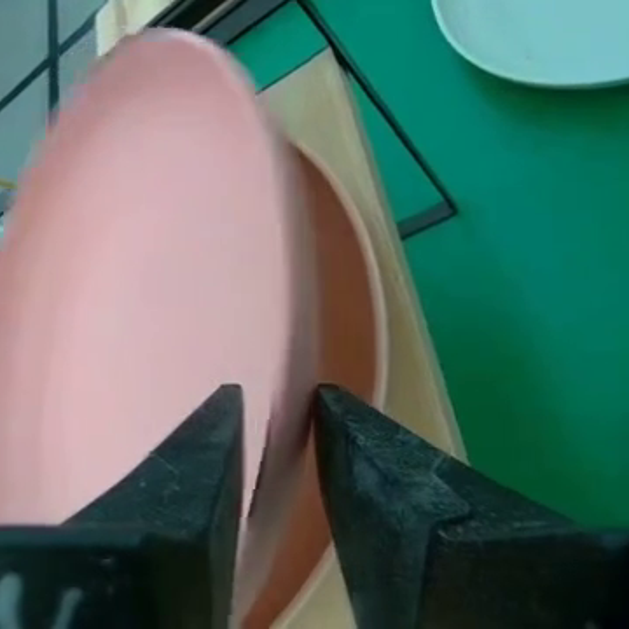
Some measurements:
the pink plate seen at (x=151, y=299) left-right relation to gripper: left
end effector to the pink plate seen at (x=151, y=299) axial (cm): 9
